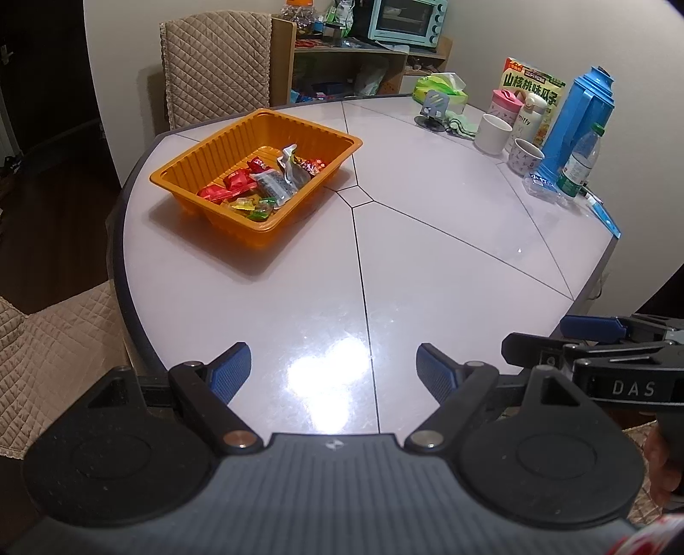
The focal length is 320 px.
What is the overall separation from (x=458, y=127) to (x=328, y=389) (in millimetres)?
723

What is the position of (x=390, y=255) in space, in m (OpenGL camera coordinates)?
(0.078, 0.022, -0.441)

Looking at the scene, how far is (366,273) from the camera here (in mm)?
416

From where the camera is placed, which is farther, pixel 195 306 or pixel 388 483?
pixel 195 306

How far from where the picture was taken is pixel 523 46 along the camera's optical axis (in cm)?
96.2

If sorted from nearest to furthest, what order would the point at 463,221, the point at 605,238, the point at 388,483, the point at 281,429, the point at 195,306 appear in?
the point at 388,483 → the point at 281,429 → the point at 195,306 → the point at 463,221 → the point at 605,238

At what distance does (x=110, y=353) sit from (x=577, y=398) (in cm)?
80.0

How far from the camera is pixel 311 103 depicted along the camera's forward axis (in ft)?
2.422

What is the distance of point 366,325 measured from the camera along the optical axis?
0.367m

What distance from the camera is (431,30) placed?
4.032 feet

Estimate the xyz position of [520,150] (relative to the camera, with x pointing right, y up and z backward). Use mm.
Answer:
(443, 289, -628)

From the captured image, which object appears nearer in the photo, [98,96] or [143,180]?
[143,180]

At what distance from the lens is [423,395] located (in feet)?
1.053

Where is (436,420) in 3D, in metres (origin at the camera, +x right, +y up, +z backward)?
(0.023, -0.035, -0.065)

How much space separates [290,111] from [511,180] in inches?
21.79

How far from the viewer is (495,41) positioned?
3.484 ft

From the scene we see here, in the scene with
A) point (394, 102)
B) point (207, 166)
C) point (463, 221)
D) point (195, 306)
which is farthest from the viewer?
point (394, 102)

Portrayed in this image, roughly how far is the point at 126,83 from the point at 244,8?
603 mm

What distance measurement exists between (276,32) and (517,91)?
891mm

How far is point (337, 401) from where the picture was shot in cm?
30.8

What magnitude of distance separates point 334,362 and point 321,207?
248 millimetres

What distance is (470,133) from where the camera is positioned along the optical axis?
0.733 metres

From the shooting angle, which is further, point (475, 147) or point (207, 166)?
point (475, 147)
